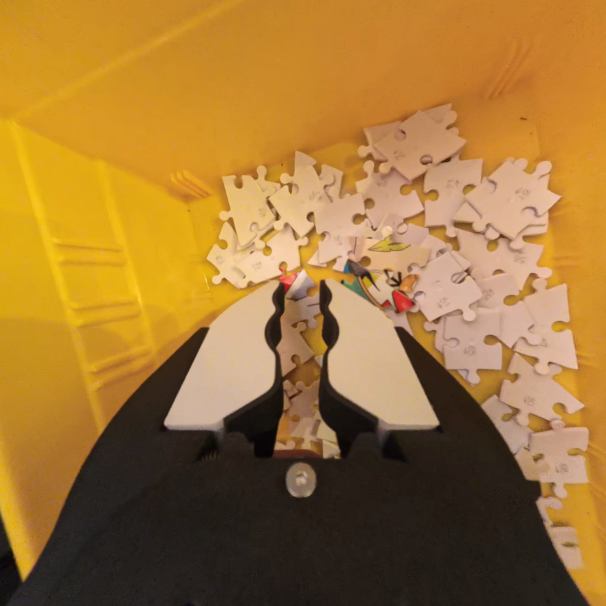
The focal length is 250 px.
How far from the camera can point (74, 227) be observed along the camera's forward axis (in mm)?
96

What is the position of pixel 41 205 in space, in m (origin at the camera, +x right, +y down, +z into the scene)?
(-0.090, -0.034, 0.088)

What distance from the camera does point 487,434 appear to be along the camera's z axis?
2.37 inches

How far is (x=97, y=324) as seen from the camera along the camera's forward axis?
97 mm

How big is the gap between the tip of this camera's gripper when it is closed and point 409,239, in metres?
0.06

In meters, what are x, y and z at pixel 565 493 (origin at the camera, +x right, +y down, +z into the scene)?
(0.132, 0.096, 0.128)

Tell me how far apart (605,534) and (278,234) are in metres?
0.23

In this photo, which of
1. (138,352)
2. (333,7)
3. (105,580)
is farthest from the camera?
(138,352)

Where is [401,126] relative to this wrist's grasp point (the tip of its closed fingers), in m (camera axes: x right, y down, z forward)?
(0.048, -0.076, -0.018)

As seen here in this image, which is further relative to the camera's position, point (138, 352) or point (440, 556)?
point (138, 352)

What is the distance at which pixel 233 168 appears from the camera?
0.14 m

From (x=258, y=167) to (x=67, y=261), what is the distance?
0.323 feet

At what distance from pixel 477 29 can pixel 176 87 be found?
0.345 ft

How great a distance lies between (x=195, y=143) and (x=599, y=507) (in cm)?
26.0

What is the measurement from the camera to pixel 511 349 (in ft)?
0.42

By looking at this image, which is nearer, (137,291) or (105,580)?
(105,580)

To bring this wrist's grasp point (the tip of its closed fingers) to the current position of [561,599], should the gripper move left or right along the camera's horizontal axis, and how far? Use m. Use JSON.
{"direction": "right", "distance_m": 0.039}

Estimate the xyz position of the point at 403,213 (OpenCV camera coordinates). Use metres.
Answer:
(0.051, -0.046, 0.130)

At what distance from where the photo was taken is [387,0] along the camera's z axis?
74 millimetres

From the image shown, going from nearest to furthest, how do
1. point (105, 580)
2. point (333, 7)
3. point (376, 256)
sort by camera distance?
point (105, 580), point (333, 7), point (376, 256)

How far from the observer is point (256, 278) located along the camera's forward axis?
0.15 metres

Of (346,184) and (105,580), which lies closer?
(105,580)

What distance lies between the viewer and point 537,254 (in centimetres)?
12.0

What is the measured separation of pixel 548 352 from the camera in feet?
0.40

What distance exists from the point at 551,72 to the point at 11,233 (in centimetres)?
20.7

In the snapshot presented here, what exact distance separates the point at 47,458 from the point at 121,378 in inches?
1.19

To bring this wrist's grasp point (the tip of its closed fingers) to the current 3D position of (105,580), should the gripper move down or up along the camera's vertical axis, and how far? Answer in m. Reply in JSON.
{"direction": "down", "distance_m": 0.052}
